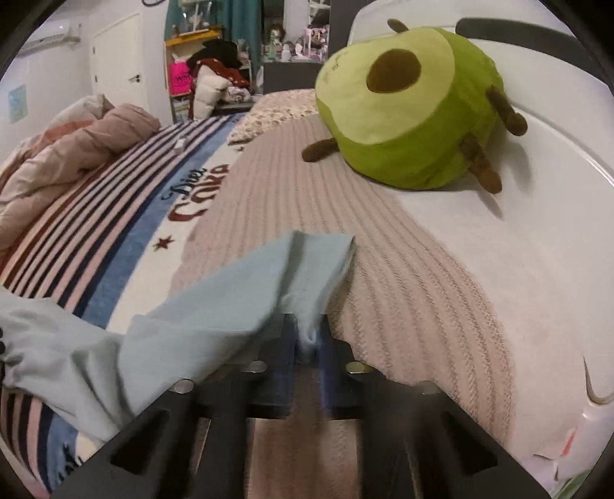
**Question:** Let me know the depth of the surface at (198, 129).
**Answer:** Approximately 0.838 metres.

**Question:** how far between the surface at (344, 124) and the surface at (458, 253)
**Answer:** Approximately 0.247 metres.

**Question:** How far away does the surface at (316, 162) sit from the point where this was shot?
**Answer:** Approximately 0.344 metres.

